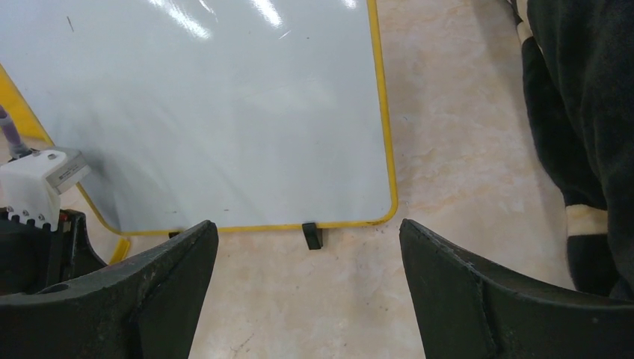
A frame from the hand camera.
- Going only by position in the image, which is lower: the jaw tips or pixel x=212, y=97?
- The jaw tips are lower in the image.
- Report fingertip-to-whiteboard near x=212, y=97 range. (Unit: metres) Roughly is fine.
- The fingertips are 0.18 m from the whiteboard near x=212, y=97.
